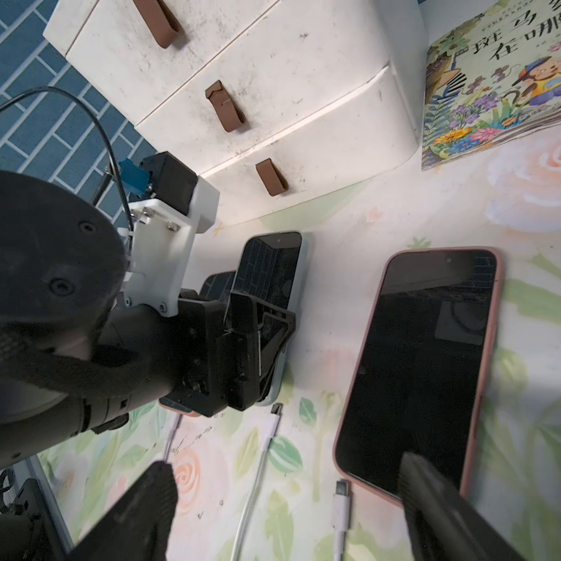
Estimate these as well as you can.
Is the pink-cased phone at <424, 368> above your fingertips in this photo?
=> Yes.
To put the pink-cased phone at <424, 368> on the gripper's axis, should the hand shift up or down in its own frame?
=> Go down.
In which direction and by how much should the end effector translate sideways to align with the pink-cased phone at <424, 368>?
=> Around 86 mm to the right.
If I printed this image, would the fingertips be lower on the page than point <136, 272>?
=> Yes.
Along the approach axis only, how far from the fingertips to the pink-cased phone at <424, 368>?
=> Still 90 mm.
